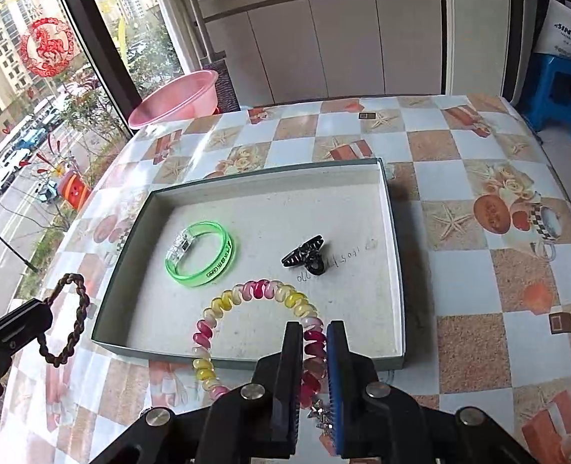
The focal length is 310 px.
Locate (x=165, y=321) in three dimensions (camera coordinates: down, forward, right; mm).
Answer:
(88, 286, -123)

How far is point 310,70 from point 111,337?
4.774 feet

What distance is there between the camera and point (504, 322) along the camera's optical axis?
200 mm

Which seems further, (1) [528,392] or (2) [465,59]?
(2) [465,59]

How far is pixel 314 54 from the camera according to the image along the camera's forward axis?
1.298 meters

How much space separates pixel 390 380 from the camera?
203 mm

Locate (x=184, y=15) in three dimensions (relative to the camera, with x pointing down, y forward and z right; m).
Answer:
(-1.064, 1.175, -0.517)

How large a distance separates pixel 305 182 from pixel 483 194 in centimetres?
20.1

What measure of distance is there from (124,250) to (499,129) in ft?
1.706

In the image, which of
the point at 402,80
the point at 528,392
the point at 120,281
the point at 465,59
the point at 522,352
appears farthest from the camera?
the point at 402,80

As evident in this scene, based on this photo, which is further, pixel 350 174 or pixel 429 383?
pixel 350 174

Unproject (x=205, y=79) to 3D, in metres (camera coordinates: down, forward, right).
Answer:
(-0.610, 1.100, -0.327)

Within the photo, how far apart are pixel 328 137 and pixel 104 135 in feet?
3.498

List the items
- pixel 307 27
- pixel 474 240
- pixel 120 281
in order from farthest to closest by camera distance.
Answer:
1. pixel 307 27
2. pixel 120 281
3. pixel 474 240

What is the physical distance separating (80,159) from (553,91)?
2.082 m

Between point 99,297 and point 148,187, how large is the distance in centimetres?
18.8

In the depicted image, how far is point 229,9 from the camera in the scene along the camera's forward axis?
1.142 meters

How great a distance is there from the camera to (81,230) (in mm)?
418

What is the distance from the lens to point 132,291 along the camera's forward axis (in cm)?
32.0

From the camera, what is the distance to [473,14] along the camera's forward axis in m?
0.832

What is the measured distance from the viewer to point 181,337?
0.882 feet

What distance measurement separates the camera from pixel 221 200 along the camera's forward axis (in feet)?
1.239

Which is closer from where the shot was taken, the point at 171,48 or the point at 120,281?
the point at 120,281
